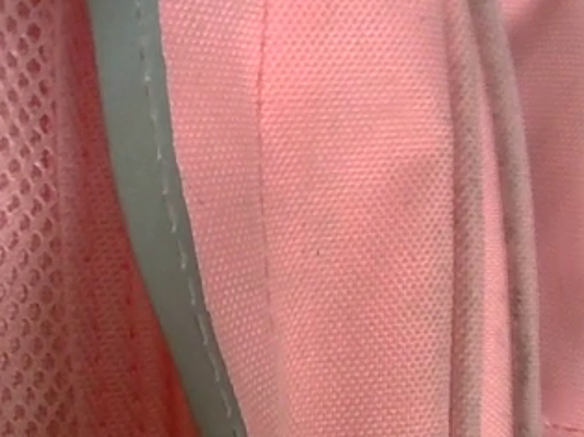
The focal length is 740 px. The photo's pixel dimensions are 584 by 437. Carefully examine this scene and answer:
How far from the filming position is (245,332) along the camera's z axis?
91 millimetres

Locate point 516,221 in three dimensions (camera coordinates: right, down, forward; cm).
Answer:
(3.8, 0.1, 12.7)

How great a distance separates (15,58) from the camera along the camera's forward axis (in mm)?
92

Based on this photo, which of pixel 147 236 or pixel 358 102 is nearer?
pixel 147 236

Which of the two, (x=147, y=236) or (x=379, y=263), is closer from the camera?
(x=147, y=236)

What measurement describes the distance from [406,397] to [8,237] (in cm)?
5.8

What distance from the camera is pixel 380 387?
102 millimetres

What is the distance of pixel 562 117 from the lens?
0.145 m

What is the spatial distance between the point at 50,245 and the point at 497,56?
0.264ft

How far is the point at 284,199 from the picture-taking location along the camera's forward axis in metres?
0.102

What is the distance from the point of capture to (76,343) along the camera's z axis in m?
0.090

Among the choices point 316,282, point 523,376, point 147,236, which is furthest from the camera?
point 523,376

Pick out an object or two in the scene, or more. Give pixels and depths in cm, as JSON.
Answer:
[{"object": "student bag", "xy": [397, 230], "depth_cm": 10.7}]

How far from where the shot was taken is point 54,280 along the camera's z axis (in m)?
0.090

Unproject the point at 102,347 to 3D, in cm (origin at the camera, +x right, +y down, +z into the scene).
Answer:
(-2.4, 1.6, 8.9)

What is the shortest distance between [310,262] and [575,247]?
0.062 metres

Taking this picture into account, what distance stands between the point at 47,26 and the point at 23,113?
0.036ft

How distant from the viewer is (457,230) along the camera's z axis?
0.111 meters
